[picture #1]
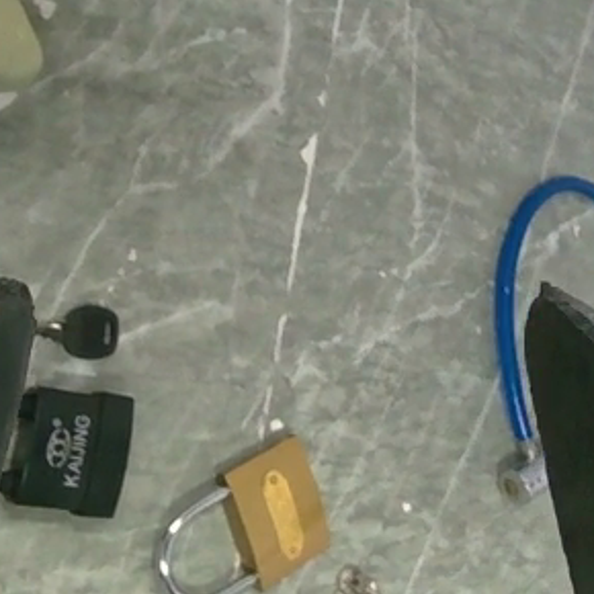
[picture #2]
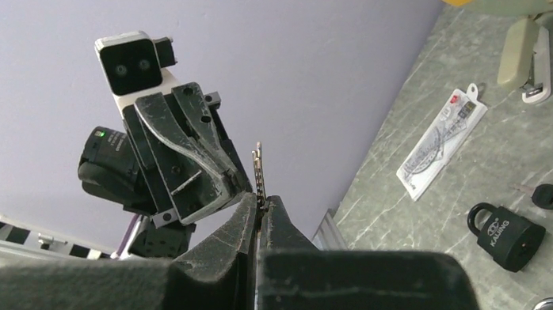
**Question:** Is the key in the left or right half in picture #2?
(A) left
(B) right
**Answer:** B

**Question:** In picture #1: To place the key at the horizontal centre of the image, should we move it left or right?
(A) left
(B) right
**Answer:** B

